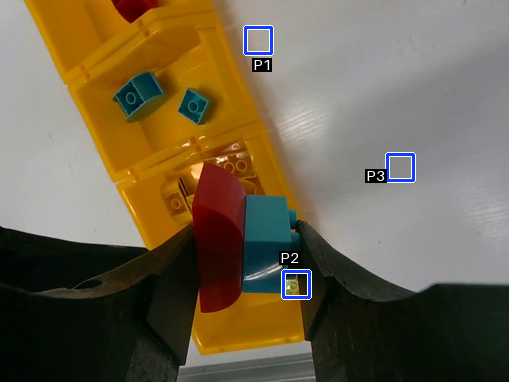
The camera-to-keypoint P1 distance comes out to 346 millimeters.
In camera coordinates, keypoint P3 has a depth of 338 millimeters.
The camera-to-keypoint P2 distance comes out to 389 millimeters.
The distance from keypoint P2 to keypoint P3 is 186 millimeters.
